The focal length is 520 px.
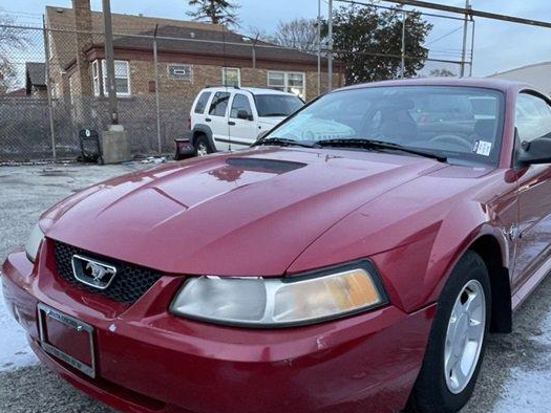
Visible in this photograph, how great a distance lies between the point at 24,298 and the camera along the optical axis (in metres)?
2.09

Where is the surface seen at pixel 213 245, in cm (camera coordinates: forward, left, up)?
(172, 20, -13)

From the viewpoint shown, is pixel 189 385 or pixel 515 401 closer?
pixel 189 385

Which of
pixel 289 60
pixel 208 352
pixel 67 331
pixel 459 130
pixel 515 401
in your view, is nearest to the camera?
pixel 208 352

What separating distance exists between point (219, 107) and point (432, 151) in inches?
364

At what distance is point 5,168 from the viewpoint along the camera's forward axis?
1161 cm

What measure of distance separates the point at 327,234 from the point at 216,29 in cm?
2844

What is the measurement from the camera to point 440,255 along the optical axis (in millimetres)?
1847

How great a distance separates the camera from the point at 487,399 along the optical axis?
2296mm

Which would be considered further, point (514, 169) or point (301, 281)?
point (514, 169)

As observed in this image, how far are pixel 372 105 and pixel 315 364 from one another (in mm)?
2130

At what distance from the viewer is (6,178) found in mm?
9769

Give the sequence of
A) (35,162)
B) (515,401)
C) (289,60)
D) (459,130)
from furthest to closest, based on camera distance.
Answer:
(289,60)
(35,162)
(459,130)
(515,401)

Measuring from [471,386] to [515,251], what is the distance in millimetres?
755

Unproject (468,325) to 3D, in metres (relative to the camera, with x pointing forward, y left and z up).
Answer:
(2.25, -0.86, -0.53)

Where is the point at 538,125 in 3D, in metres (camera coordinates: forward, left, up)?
(3.43, -1.79, 0.55)

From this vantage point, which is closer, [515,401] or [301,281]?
[301,281]

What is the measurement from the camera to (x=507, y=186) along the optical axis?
247 cm

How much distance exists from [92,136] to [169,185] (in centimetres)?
1062

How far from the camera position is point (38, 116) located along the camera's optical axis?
12.4 meters

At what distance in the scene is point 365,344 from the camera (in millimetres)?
1579

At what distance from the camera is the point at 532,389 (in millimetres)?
2381

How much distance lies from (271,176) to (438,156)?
94 centimetres
